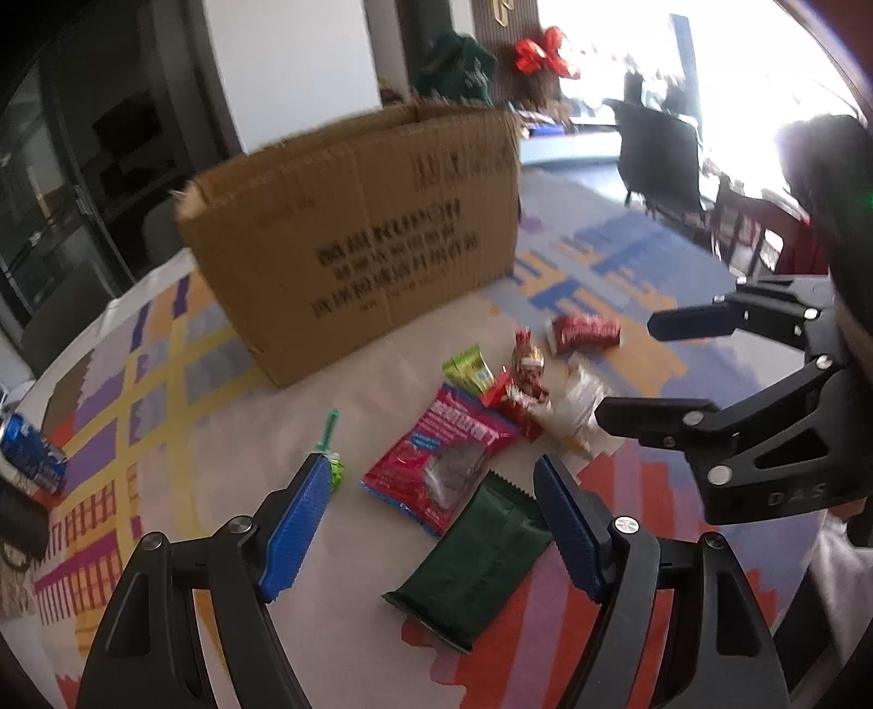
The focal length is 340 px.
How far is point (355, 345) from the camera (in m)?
0.241
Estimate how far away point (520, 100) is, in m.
1.892
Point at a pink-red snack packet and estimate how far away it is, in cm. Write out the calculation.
Location: (429, 471)
Edge pixels: (408, 431), (475, 484)
Apparent size = √((475 - 408)² + (484 - 431)²) = 85 px
True size ≈ 4.6 cm
Distance from the camera = focal length × true size / apparent size = 340 × 4.6 / 85 = 18.4 cm
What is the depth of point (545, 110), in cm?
188.2
